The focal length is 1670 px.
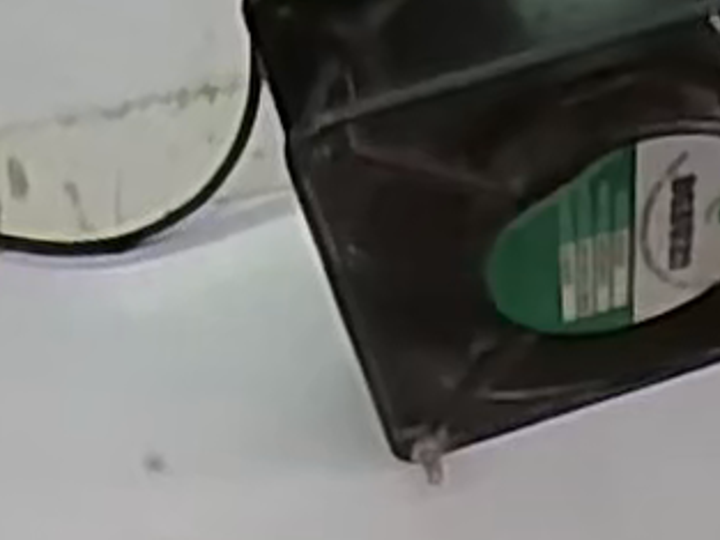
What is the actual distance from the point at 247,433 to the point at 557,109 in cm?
12.1

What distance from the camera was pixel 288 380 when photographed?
15.51 inches

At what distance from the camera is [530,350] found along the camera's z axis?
35.4 cm

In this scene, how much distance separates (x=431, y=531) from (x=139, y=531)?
65 millimetres

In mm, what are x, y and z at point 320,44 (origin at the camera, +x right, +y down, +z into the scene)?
(-7, -41, 311)

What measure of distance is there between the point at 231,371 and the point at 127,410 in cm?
2.5

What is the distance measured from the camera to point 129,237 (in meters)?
0.430

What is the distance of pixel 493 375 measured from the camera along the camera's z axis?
1.181 ft

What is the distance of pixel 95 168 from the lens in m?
0.442

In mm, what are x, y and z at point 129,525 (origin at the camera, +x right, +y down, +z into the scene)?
(-50, 57, 381)

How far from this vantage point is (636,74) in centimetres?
31.8

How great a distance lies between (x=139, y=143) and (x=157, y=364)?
70mm

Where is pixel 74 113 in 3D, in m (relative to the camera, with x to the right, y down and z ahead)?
(-0.074, -0.041, 0.454)

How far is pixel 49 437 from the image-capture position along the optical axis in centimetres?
39.7

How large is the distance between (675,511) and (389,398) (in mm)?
66

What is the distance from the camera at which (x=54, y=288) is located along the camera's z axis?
1.387 ft

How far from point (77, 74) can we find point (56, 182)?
35 mm

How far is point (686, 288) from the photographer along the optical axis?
34.6 centimetres
